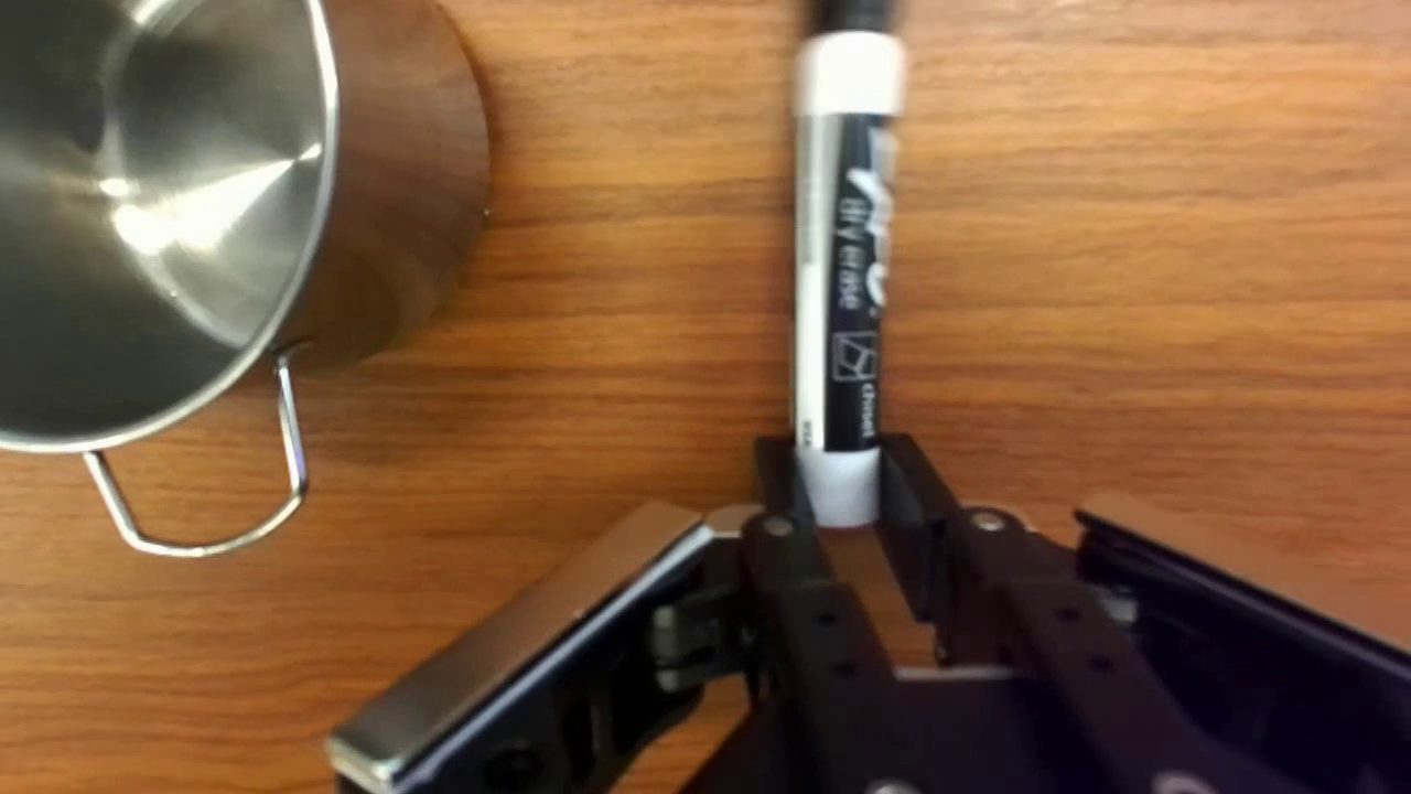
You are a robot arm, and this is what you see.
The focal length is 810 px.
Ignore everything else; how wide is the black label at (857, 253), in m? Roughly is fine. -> 0.01 meters
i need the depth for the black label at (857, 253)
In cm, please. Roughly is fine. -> 15 centimeters
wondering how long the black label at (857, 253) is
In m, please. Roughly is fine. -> 0.06 meters
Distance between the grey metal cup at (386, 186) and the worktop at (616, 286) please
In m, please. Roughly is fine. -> 0.06 meters
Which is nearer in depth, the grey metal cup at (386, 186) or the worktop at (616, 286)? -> the grey metal cup
